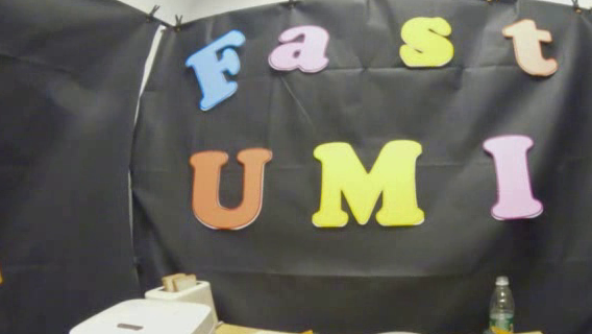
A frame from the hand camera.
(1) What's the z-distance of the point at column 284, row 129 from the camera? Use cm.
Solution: I'd say 114.7 cm.
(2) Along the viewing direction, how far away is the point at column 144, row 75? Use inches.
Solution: Around 49.5 in.
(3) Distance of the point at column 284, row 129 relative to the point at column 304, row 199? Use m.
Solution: Close to 0.285 m.
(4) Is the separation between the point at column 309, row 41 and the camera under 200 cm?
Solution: Yes
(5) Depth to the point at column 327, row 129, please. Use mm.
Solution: Estimated at 1122 mm.
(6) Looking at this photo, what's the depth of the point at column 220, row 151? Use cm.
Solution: It's roughly 115.9 cm from the lens.
